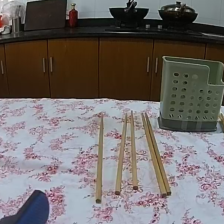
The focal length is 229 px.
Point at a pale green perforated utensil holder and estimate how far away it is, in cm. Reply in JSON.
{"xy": [192, 93], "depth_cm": 44.0}
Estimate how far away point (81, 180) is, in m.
0.315
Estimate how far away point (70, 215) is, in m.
0.253
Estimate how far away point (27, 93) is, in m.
1.597
